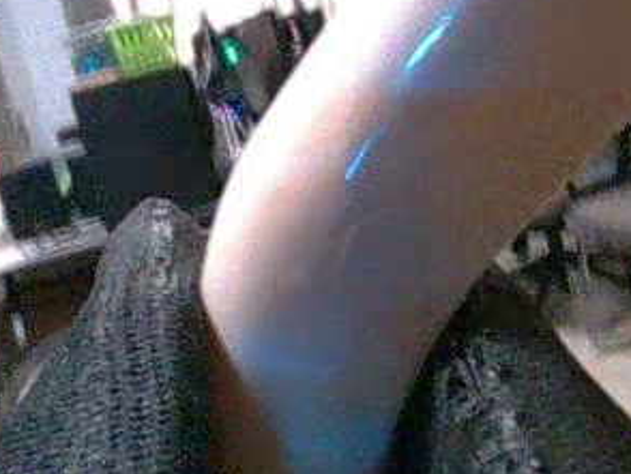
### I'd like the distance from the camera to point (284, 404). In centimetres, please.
Close to 7.2cm.

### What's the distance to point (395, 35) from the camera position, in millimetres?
It's 66mm away.

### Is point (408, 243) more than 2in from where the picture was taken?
yes

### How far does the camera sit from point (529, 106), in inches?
The depth is 2.6in.

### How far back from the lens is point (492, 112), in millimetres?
66mm from the camera.

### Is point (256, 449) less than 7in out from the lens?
yes

